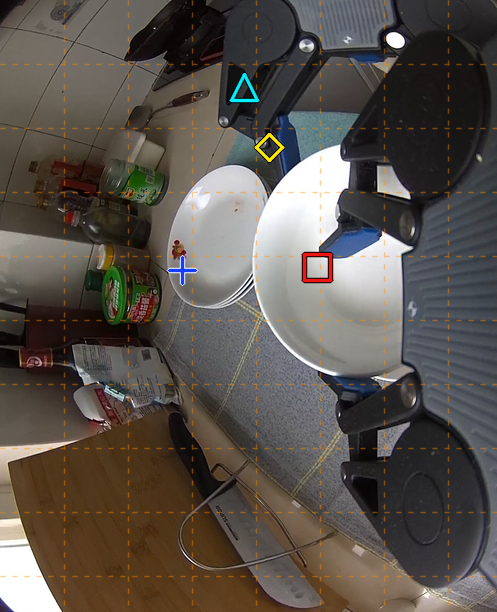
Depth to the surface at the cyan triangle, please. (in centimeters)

11.1 centimetres

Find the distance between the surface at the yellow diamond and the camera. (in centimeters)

13.4 centimetres

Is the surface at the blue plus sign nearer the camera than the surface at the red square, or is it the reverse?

the surface at the red square

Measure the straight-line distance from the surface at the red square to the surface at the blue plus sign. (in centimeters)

26.4 centimetres

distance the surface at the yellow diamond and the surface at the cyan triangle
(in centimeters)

3.7 centimetres

